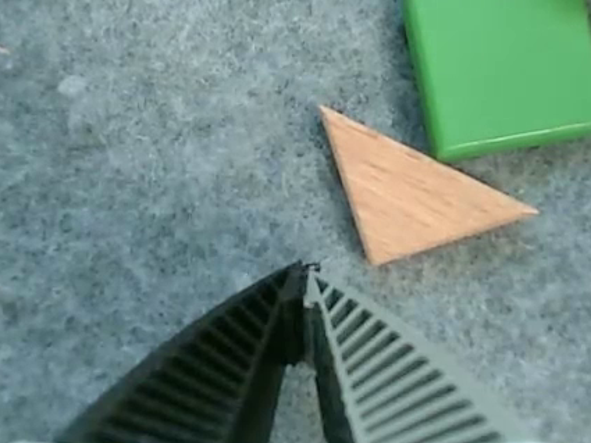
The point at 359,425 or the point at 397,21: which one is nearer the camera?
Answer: the point at 359,425
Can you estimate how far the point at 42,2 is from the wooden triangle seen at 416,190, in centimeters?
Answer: 9.4 cm
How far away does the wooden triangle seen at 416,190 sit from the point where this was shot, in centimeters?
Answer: 12.5 cm
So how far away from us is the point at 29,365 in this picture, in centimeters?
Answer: 14.2 cm
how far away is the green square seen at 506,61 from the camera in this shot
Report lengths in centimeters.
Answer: 12.3 cm
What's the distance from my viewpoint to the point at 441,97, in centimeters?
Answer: 12.4 cm
